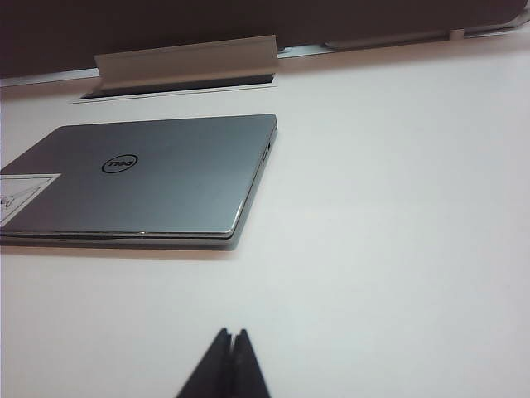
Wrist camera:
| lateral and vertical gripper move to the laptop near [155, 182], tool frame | 4.4 in left / 4.1 in down |
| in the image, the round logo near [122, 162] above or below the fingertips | above |
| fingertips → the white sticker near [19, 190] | 16.1 in |
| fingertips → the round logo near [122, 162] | 14.8 in |
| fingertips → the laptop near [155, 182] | 12.1 in |
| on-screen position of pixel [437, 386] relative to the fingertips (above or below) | below |
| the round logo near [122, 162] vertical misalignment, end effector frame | 4.2 in down |
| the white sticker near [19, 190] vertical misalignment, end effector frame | 4.9 in down |
